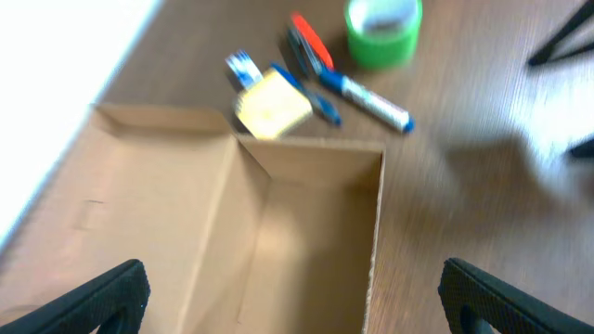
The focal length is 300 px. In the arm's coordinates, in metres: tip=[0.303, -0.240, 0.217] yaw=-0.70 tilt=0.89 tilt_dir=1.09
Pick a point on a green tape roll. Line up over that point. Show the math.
Green tape roll: at (382, 49)
Going straight down, the gripper lands at: (354, 290)
Error right in the picture ≈ 0.053 m
Error up in the picture ≈ 0.267 m
Picture right, in the arm's axes = (cos(yaw), sin(yaw)) = (cos(-0.70), sin(-0.70)) = (0.765, -0.644)
Picture up, in the arm's axes = (-sin(yaw), cos(yaw)) = (0.644, 0.765)
Move = error right × picture right + error up × picture up = 0.053 × (0.765, -0.644) + 0.267 × (0.644, 0.765) = (0.212, 0.170) m
New position = tip + move = (0.303, -0.240) + (0.212, 0.170) = (0.515, -0.070) m
Distance to move = √(0.212² + 0.170²) = 0.272 m
Lined up to begin with (within 0.02 m)? 0.272 ≥ 0.02, so no
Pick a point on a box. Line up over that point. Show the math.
Box: at (242, 213)
Going straight down, the gripper lands at: (354, 290)
Error right in the picture ≈ -0.103 m
Error up in the picture ≈ 0.071 m
Picture right, in the arm's axes = (cos(yaw), sin(yaw)) = (cos(-0.70), sin(-0.70)) = (0.765, -0.644)
Picture up, in the arm's axes = (-sin(yaw), cos(yaw)) = (0.644, 0.765)
Move = error right × picture right + error up × picture up = -0.103 × (0.765, -0.644) + 0.071 × (0.644, 0.765) = (-0.033, 0.121) m
New position = tip + move = (0.303, -0.240) + (-0.033, 0.121) = (0.270, -0.119) m
Distance to move = √((-0.033)² + 0.121²) = 0.125 m
Lined up to begin with (within 0.02 m)? 0.125 ≥ 0.02, so no
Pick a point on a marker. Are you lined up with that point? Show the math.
Marker: at (320, 103)
Going straight down, the gripper lands at: (354, 290)
Error right in the picture ≈ -0.028 m
Error up in the picture ≈ 0.221 m
Picture right, in the arm's axes = (cos(yaw), sin(yaw)) = (cos(-0.70), sin(-0.70)) = (0.765, -0.644)
Picture up, in the arm's axes = (-sin(yaw), cos(yaw)) = (0.644, 0.765)
Move = error right × picture right + error up × picture up = -0.028 × (0.765, -0.644) + 0.221 × (0.644, 0.765) = (0.121, 0.187) m
New position = tip + move = (0.303, -0.240) + (0.121, 0.187) = (0.424, -0.053) m
Distance to move = √(0.121² + 0.187²) = 0.223 m
Lined up (within 0.02 m)? 0.223 ≥ 0.02, so no
